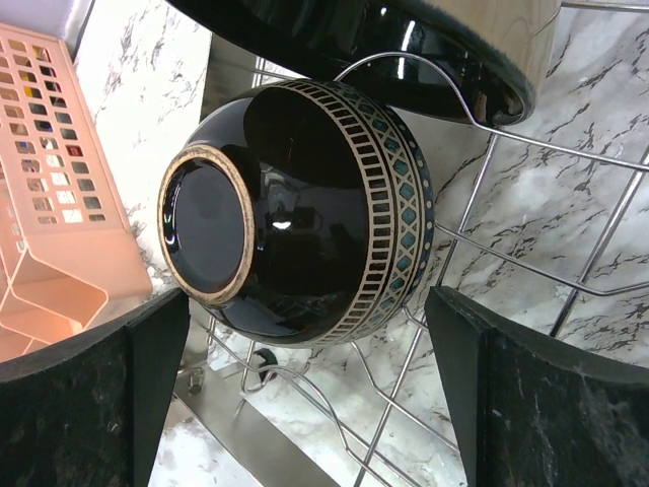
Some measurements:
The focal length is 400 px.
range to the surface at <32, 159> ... 37 centimetres
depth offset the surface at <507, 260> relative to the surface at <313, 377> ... -9 centimetres
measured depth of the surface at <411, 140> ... 14 centimetres
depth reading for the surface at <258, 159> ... 12 centimetres
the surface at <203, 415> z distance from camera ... 22 centimetres
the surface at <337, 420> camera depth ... 25 centimetres
